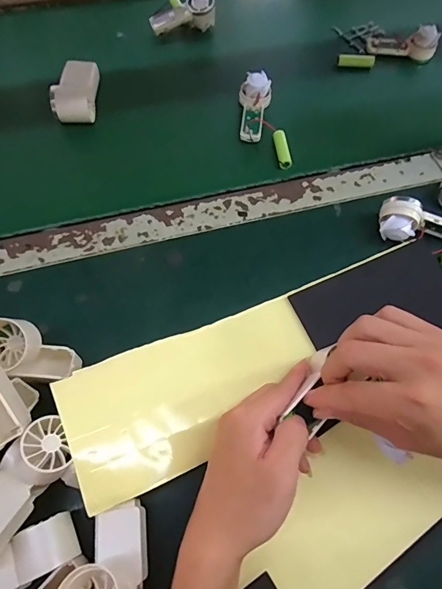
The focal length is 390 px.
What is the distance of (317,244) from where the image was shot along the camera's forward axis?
1.362 ft

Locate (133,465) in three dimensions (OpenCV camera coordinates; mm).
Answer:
(-66, 129, 297)

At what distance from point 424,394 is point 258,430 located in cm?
10.8

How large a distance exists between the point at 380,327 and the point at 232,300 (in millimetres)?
155

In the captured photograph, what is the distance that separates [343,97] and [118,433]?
54.1 centimetres

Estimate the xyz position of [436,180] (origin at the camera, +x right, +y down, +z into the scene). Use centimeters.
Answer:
(24.7, -13.0, 45.1)

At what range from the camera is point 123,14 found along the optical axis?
590 millimetres

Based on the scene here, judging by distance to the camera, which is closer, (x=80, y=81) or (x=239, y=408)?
(x=239, y=408)

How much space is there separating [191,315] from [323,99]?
40.0 centimetres

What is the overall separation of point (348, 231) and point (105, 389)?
291 mm

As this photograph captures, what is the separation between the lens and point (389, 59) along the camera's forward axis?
56.0 centimetres

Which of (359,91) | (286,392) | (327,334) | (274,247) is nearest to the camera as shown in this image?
(286,392)

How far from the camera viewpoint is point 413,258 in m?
0.391

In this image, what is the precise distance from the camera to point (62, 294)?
1.255 ft

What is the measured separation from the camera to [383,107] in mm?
573

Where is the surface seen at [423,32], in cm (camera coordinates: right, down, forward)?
(27.5, -35.6, 53.6)

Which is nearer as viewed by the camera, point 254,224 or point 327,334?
point 327,334

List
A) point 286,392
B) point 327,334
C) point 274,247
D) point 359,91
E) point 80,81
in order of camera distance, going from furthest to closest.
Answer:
1. point 359,91
2. point 80,81
3. point 274,247
4. point 327,334
5. point 286,392

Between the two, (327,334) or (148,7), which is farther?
(148,7)

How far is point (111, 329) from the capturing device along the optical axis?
1.224ft

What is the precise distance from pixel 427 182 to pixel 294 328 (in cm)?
24.9

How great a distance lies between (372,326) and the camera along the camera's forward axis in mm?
271

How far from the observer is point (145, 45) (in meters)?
0.577
